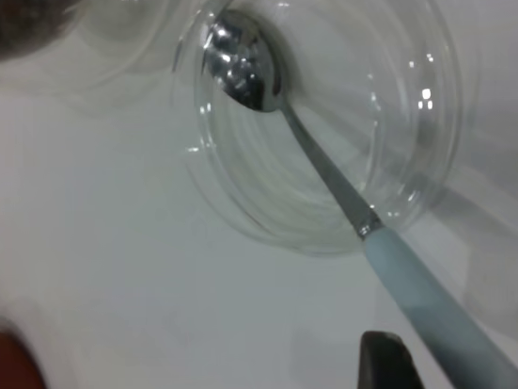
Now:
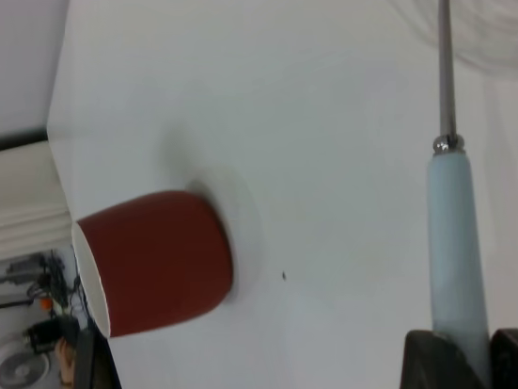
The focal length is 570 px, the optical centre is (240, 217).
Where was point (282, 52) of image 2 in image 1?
[70, 197]
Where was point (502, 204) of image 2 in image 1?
[264, 324]
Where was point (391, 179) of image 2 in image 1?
[179, 307]
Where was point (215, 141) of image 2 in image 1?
[17, 278]
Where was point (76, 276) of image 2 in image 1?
out of view
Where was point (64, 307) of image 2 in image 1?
out of view
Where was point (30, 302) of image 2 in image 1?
out of view
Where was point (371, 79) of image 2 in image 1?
[149, 223]
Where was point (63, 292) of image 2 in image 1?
out of view
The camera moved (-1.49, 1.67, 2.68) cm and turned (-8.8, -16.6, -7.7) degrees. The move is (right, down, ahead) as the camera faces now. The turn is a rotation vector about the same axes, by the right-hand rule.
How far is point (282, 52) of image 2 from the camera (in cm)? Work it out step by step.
In image 1: (70, 197)
Lens distortion: small
Corrected for the turn = (70, 197) rotated by (8.8, 16.6, 7.7) degrees = (248, 99)
Disparity in y = 99 - 52 = 47 px
Pixels from centre = 99 - 217 = -118 px
Depth = (focal length * move down - pixels from centre * move ahead) / disparity = (570 * 1.67 - (-118) * 2.68) / 47 = (951.9 - (-316.24)) / 47 = 1268.14 / 47 = 27.0 cm
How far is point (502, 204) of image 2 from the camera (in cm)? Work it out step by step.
In image 1: (264, 324)
Lens distortion: small
Corrected for the turn = (264, 324) rotated by (8.8, 16.6, 7.7) degrees = (425, 252)
Disparity in x = 425 - 502 = -77 px
Pixels from centre = 425 - 240 = 185 px
Depth = (focal length * move right - pixels from centre * move ahead) / disparity = (570 * (-1.49) - 185 * 2.68) / (-77) = (-849.3 - 495.8) / (-77) = -1345.1 / (-77) = 17.5 cm
